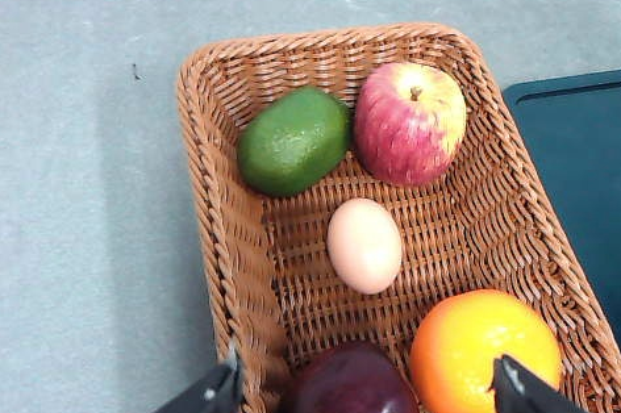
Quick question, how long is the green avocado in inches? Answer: 3.1
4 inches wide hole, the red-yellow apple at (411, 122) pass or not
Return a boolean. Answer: True
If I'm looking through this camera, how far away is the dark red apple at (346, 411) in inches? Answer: 10.8
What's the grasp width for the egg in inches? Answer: 1.7
